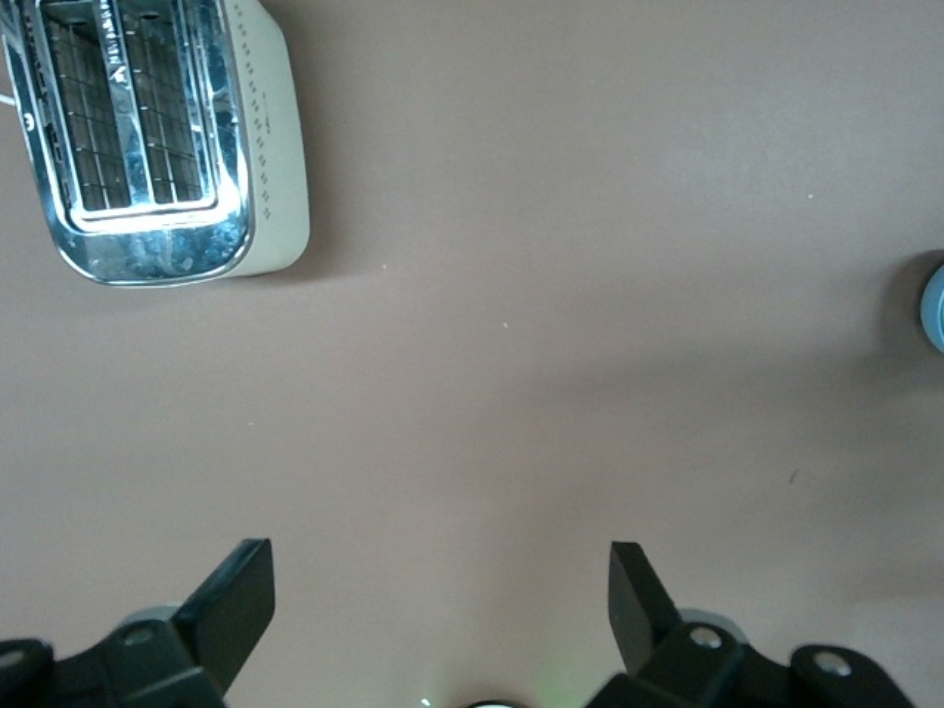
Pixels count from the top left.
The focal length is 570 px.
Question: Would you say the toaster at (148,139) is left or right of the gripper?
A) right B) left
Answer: B

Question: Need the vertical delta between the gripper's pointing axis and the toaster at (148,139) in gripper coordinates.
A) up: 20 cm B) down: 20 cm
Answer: A

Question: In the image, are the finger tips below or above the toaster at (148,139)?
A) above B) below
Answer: B

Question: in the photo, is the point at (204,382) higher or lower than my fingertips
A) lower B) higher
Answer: B

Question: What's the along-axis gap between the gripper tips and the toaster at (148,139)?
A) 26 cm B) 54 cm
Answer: A

